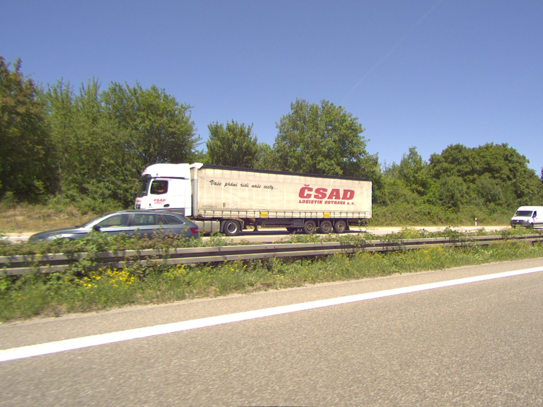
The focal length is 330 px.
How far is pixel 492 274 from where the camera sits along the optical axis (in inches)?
310

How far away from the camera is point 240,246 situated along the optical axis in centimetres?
724

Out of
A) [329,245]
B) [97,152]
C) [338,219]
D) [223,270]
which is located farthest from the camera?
[97,152]

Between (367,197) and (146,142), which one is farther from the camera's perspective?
(146,142)

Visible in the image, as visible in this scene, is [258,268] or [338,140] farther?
[338,140]

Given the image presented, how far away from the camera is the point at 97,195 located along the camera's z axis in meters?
26.3

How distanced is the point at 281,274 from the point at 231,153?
27014mm

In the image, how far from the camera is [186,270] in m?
6.54

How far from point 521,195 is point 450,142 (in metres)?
15.1

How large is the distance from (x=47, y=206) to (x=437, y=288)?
26.9 m

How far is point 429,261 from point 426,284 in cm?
281

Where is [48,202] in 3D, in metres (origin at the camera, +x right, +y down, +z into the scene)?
(-16.42, -0.06, 25.02)

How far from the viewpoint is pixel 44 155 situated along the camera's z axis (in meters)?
25.9

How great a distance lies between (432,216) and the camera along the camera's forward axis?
4432 centimetres

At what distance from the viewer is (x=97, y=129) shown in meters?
26.8

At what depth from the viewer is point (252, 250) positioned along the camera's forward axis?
24.5 ft

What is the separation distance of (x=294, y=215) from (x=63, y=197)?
17634mm

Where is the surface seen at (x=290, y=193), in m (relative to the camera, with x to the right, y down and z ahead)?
(1.23, -0.61, 21.82)

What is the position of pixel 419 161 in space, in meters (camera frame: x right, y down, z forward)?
(21.22, -5.74, 47.44)

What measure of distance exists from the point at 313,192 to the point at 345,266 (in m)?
15.2

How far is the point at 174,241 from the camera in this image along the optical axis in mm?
6808

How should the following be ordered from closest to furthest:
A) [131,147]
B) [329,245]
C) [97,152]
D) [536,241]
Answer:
[329,245] < [536,241] < [97,152] < [131,147]

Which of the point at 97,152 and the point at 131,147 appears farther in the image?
the point at 131,147
